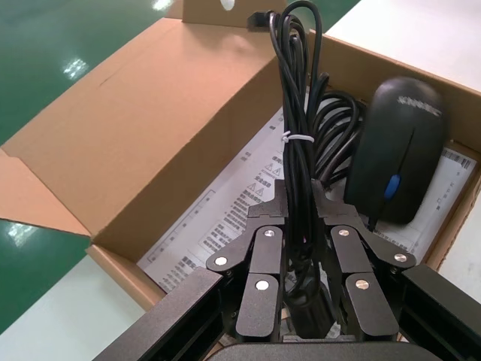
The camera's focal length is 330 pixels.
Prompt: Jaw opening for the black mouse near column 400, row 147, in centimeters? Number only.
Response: 5.4

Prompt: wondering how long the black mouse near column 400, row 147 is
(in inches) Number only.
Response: 3.9

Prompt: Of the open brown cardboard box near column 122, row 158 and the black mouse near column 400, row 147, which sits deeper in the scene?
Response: open brown cardboard box

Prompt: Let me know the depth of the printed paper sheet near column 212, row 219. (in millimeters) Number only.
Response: 268

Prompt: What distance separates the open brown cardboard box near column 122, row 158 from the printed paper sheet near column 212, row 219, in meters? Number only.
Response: 0.086

